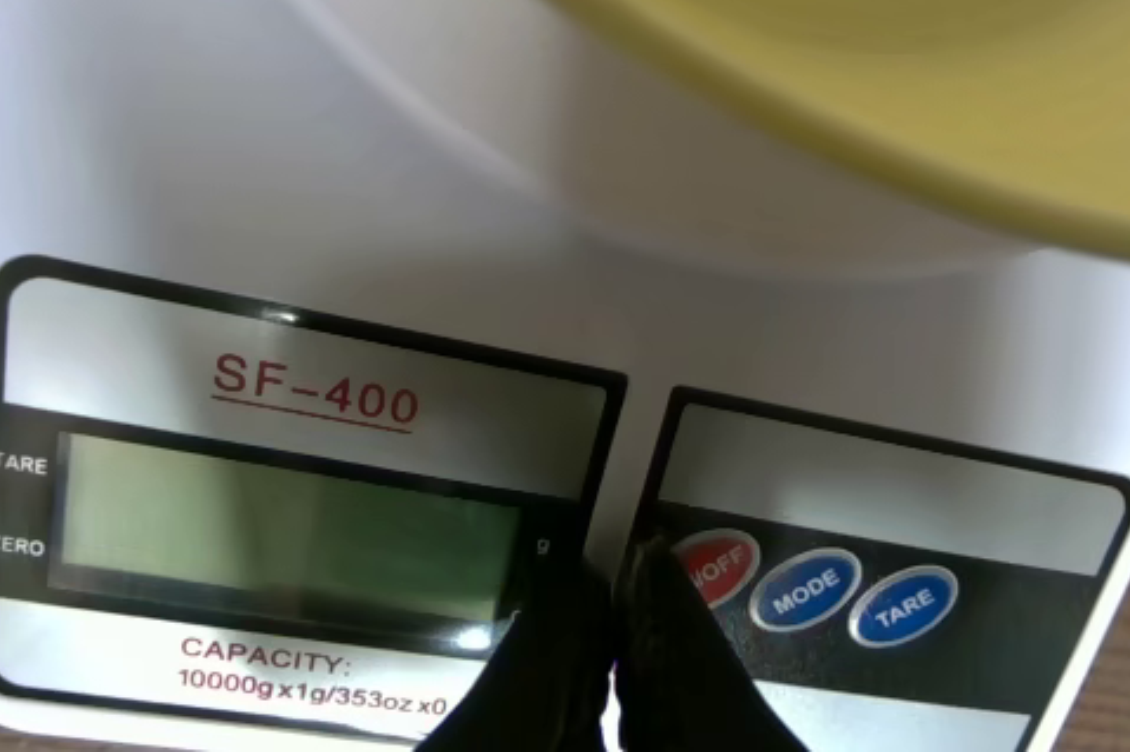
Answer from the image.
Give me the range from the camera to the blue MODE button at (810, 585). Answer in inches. 3.9
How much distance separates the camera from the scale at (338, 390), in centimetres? 8.5
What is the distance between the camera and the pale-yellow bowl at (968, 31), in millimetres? 85
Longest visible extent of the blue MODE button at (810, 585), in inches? 0.6
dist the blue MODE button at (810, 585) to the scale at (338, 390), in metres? 0.063
